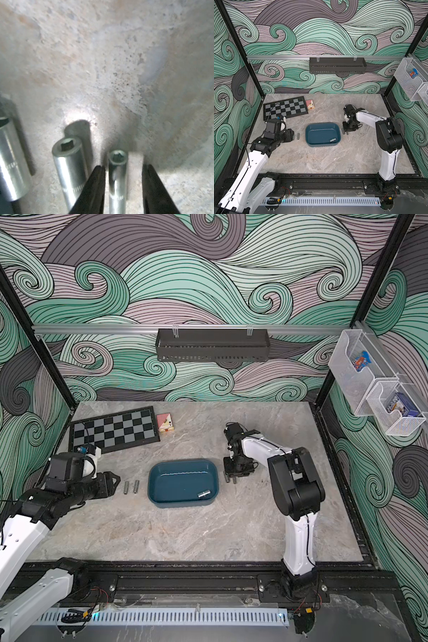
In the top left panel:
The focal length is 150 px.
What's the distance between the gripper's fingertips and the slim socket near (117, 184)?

0.3 inches

